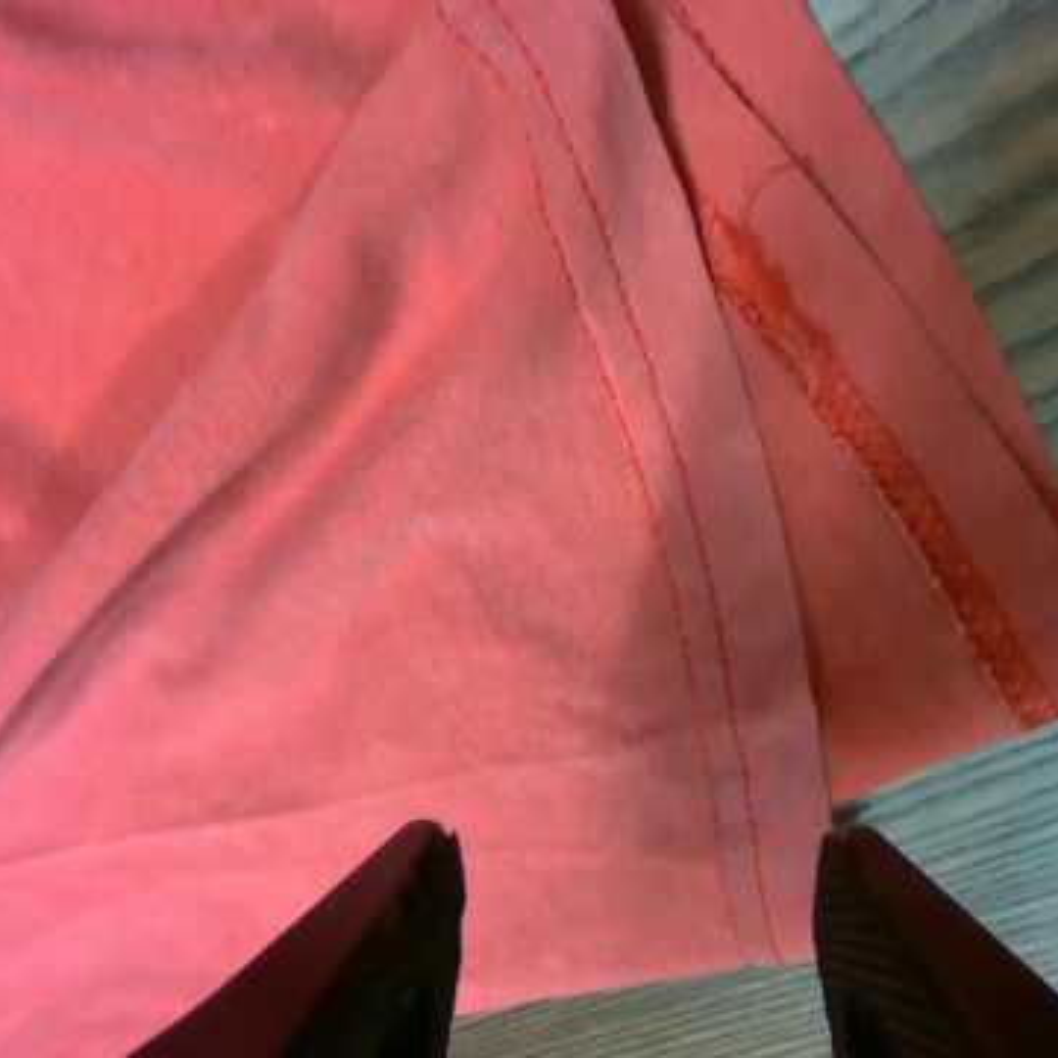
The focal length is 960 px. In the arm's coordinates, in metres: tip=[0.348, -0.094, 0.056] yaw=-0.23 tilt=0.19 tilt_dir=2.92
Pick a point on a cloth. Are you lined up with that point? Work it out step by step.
Cloth: pixel (371, 451)
Going straight down, the gripper lands at: (716, 575)
Offset right in the image ≈ -0.057 m
Offset up in the image ≈ 0.017 m
Image right, in the arm's axes = (cos(yaw), sin(yaw)) = (cos(-0.23), sin(-0.23)) = (0.974, -0.228)
Image up, in the arm's axes = (-sin(yaw), cos(yaw)) = (0.228, 0.974)
Move = offset right × image right + offset up × image up = -0.057 × (0.974, -0.228) + 0.017 × (0.228, 0.974) = (-0.052, 0.030) m
New position = tip + move = (0.348, -0.094) + (-0.052, 0.030) = (0.296, -0.064) m
Distance to move = √((-0.052)² + 0.030²) = 0.060 m
Lined up (within 0.02 m)? 0.060 ≥ 0.02, so no
